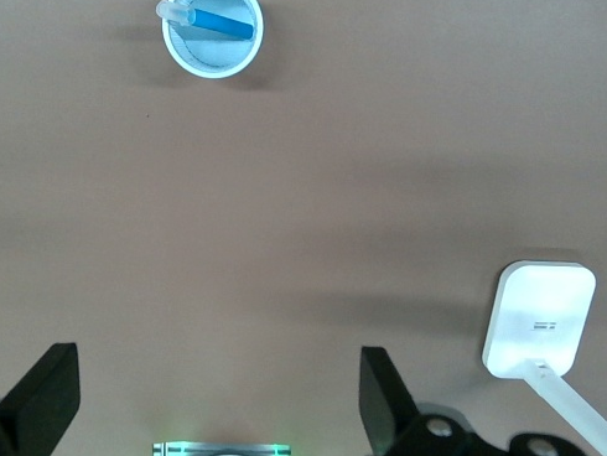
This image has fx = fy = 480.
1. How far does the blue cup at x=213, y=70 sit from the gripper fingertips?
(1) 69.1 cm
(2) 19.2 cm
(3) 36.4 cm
3
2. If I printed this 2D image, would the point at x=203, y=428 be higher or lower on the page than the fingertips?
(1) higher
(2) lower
2
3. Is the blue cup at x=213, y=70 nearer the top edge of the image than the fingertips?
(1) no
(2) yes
2
